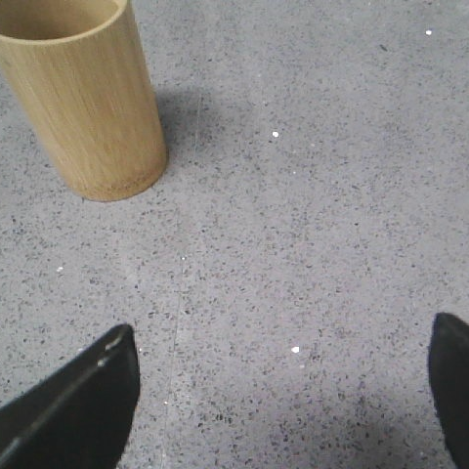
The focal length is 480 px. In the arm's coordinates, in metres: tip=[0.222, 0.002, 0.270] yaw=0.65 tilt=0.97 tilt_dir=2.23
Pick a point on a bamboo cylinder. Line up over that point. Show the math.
Bamboo cylinder: at (69, 56)
Spot straight below the gripper: (296, 467)
Offset right in the picture ≈ -0.105 m
Offset up in the picture ≈ 0.164 m
Picture right, in the arm's axes = (cos(yaw), sin(yaw)) = (cos(0.65), sin(0.65)) = (0.796, 0.605)
Picture up, in the arm's axes = (-sin(yaw), cos(yaw)) = (-0.605, 0.796)
Move = offset right × picture right + offset up × picture up = -0.105 × (0.796, 0.605) + 0.164 × (-0.605, 0.796) = (-0.183, 0.067) m
Target = tip + move = (0.222, 0.002) + (-0.183, 0.067) = (0.039, 0.069) m
Distance to move = √((-0.183)² + 0.067²) = 0.195 m
Lined up before the move (within 0.02 m)? 0.195 ≥ 0.02, so no
